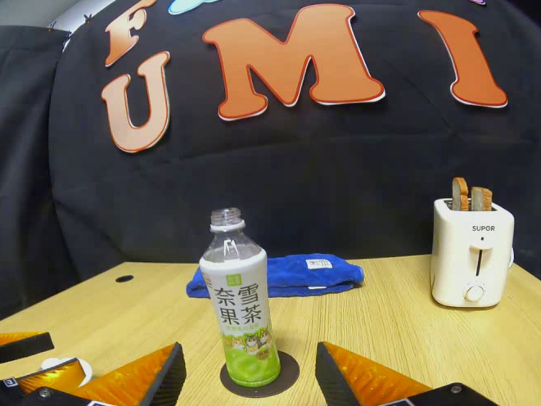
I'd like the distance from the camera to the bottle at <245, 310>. That's 8.0 inches.
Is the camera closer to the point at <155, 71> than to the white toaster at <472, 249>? No.
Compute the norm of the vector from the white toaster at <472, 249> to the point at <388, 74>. Roughly 15.5 inches.
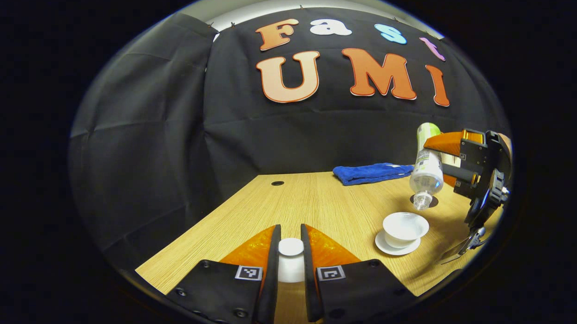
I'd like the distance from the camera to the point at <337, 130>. That's 25.2 inches.
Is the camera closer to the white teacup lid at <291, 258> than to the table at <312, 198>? Yes.
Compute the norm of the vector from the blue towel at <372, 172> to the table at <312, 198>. Roughly 11.4 inches.
